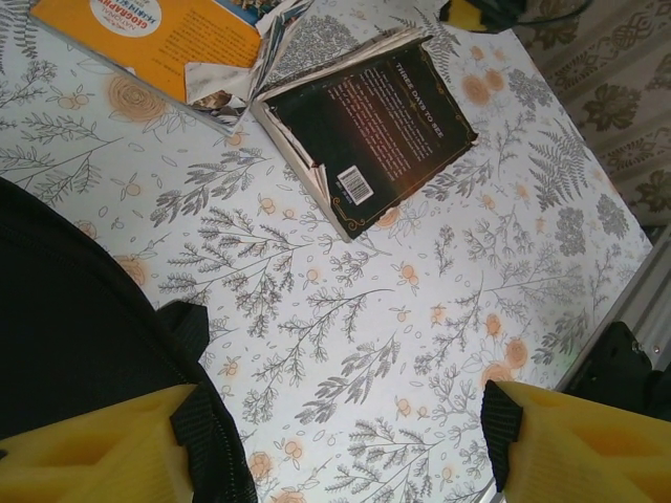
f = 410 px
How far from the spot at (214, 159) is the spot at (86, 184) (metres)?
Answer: 0.092 metres
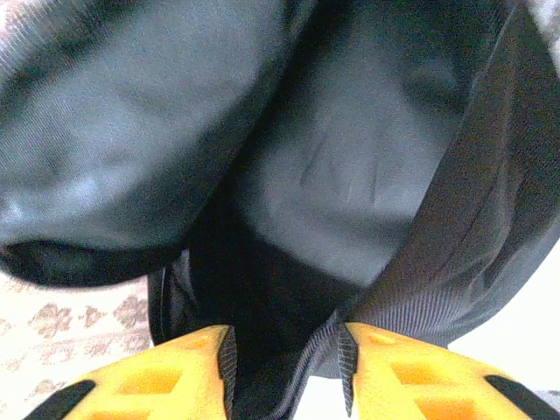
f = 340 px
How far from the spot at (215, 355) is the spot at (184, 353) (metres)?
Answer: 0.007 metres
